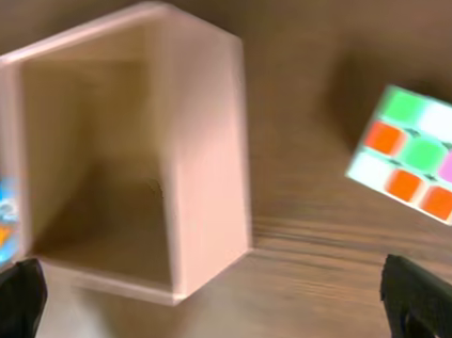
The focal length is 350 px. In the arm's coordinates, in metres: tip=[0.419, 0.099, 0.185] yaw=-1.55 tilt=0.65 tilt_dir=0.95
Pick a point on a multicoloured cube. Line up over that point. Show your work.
Multicoloured cube: pixel (432, 147)
Going straight down, the gripper lands at: (339, 184)
Gap right in the picture ~ 0.056 m
Gap up in the picture ~ 0.032 m
Picture right, in the arm's axes = (cos(yaw), sin(yaw)) = (cos(-1.55), sin(-1.55)) = (0.021, -1.000)
Picture up, in the arm's axes = (-sin(yaw), cos(yaw)) = (1.000, 0.021)
Move = gap right * picture right + gap up * picture up = 0.056 * (0.021, -1.000) + 0.032 * (1.000, 0.021) = (0.033, -0.055) m
New position = tip + move = (0.419, 0.099) + (0.033, -0.055) = (0.452, 0.044) m
Distance to move = sqrt(0.033**2 + (-0.055)**2) = 0.064 m
Already lined up (within 0.02 m)? 0.064 >= 0.02, so no
